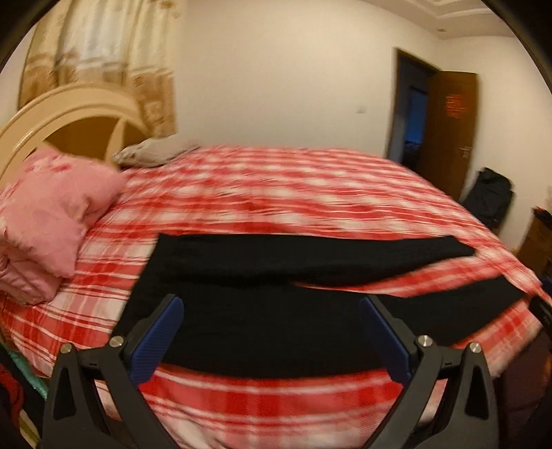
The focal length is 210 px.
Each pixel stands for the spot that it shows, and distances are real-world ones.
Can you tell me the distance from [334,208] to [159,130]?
57.35 inches

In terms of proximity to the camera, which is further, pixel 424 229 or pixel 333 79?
pixel 333 79

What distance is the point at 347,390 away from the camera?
0.203 m

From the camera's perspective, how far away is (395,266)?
1.216 ft

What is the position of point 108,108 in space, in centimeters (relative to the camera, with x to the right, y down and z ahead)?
(-86.5, -68.1, 73.1)

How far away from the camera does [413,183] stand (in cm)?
95.1

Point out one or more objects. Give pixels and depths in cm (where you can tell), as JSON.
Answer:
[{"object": "pink quilt", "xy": [52, 221]}, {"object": "dark bag", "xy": [488, 200]}, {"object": "striped pillow", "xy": [152, 154], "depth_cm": 96.8}, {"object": "red-and-white plaid bedspread", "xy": [276, 187], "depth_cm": 72.2}, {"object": "open brown door", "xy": [449, 128]}, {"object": "headboard", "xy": [69, 114]}]

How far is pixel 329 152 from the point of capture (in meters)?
1.466

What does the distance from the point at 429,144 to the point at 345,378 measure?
10.938ft

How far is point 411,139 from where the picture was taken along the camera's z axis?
11.359 feet

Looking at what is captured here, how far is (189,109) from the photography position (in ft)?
5.824

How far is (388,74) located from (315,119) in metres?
1.223

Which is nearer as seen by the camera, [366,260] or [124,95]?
[366,260]

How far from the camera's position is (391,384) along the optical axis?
0.646 feet

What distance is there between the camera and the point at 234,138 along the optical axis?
2088 millimetres

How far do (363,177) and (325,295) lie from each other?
0.816 metres

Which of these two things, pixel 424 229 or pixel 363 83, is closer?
pixel 424 229

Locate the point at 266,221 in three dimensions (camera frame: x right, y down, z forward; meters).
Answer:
(-0.008, -0.034, 0.520)
